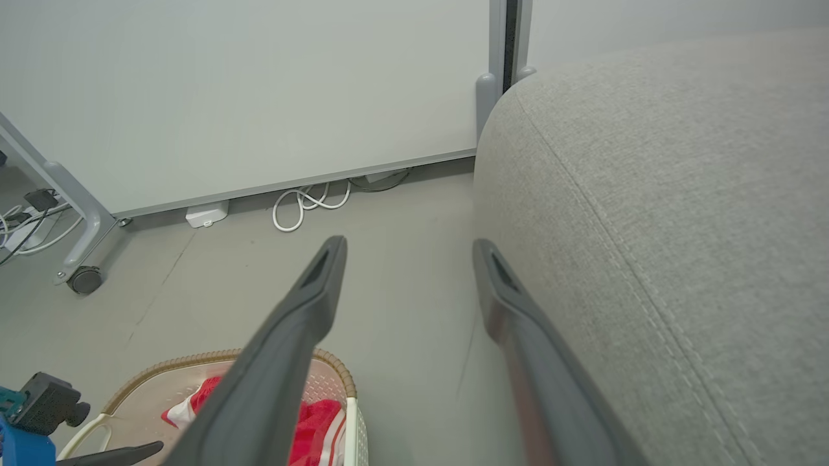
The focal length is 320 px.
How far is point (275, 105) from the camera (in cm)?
62.5
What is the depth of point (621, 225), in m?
0.177
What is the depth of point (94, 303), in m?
0.669
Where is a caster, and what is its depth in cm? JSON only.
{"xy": [84, 279], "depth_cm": 67.7}
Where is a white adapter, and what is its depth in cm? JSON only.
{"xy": [206, 213], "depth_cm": 79.7}
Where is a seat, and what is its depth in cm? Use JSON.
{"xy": [681, 227], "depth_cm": 15.8}
